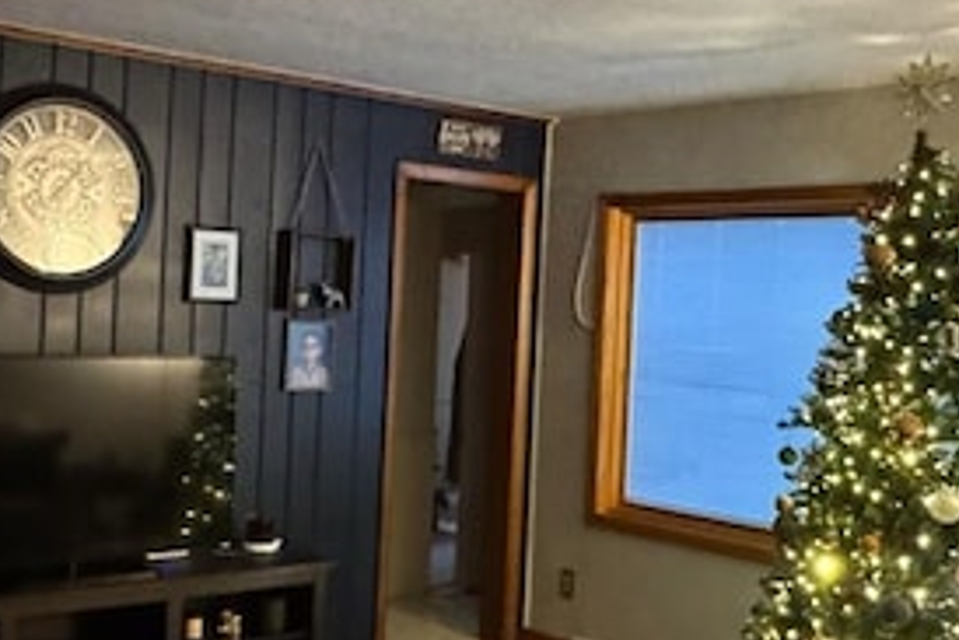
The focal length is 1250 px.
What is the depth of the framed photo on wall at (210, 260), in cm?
461.7
